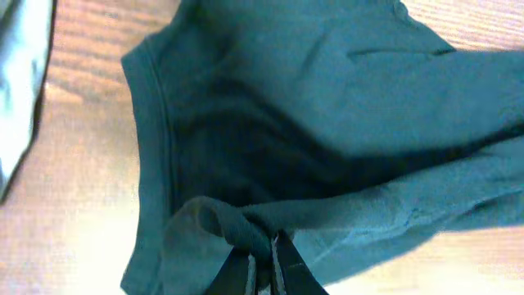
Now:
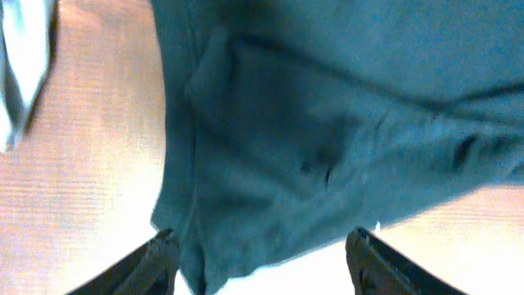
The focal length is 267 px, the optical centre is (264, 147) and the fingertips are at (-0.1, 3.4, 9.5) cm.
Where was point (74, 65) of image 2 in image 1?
[55, 137]
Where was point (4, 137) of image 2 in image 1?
out of view
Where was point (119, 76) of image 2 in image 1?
[96, 146]
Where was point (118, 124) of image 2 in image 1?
[93, 190]
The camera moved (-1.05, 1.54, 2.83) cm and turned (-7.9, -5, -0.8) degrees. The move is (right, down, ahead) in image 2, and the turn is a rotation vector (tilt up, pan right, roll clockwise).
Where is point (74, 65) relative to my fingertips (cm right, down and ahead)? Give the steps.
Same point in image 1: (55, 137)
Lens distortion: small
Corrected for the turn = (55, 137) rotated by (7.9, 5, 0.8) degrees = (88, 99)
Shift in y = 99 - 65 = 34 px
Pixels from centre = 99 - 147 = -48 px
Depth = (focal length * move down - pixels from centre * move ahead) / shift = (267 * 1.54 - (-48) * 2.83) / 34 = (411.18 - (-135.84)) / 34 = 547.02 / 34 = 16.1 cm
Right of the camera ~ -11.6 cm
Down from the camera ~ -5.1 cm
From the fingertips = (right, down, depth) - fingertips = (-11.6, -5.1, 16.1) - (-0.1, 3.4, 9.5) = (-11.5, -8.5, 6.6) cm
Between the fingers? no
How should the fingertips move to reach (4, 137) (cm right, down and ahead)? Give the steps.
Same point in image 1: out of view, so can't triangulate
Depth by eye ~ 13.4 cm
Right of the camera ~ -13.2 cm
Down from the camera ~ -0.5 cm
From the fingertips = (right, down, depth) - fingertips = (-13.2, -0.5, 13.4) - (-0.1, 3.4, 9.5) = (-13.1, -3.9, 3.9) cm
Between the fingers? no
